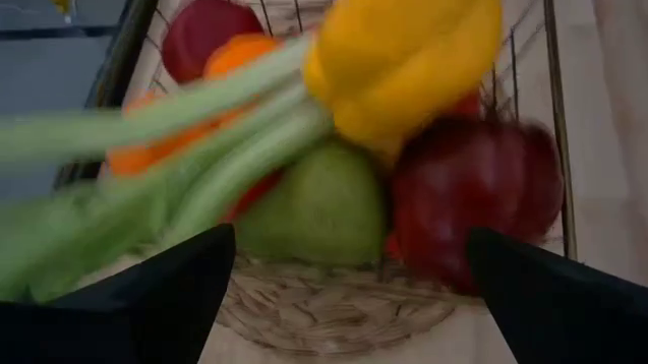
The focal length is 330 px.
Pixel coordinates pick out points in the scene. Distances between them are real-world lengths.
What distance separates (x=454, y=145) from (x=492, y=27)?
48mm

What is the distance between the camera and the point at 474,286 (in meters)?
0.14

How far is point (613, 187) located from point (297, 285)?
0.938 feet

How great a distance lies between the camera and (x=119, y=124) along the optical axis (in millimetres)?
140

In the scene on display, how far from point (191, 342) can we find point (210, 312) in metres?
0.01

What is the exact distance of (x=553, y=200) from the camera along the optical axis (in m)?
0.14

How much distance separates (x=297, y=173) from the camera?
16.8 centimetres

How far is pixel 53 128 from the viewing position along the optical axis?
0.13 metres

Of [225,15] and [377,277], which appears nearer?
[225,15]

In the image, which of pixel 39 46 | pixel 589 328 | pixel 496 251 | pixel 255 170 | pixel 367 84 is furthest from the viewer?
pixel 39 46

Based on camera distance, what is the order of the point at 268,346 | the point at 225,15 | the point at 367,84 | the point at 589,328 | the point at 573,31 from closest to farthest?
the point at 589,328 → the point at 367,84 → the point at 225,15 → the point at 268,346 → the point at 573,31

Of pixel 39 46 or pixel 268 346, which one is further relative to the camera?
pixel 39 46

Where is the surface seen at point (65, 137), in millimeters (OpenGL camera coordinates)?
(-104, 18, -132)

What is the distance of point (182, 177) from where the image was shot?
0.15 metres

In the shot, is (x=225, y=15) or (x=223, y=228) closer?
(x=223, y=228)

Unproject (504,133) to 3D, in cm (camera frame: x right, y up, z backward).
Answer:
(8.0, 2.1, -14.4)

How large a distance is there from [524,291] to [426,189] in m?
0.07

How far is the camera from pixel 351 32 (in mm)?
121

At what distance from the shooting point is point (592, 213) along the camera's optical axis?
274 millimetres

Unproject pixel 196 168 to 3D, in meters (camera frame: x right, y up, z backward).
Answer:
(-0.058, 0.006, -0.151)

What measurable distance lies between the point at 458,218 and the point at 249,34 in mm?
184

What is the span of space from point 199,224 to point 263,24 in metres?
0.33

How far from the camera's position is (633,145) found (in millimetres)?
289
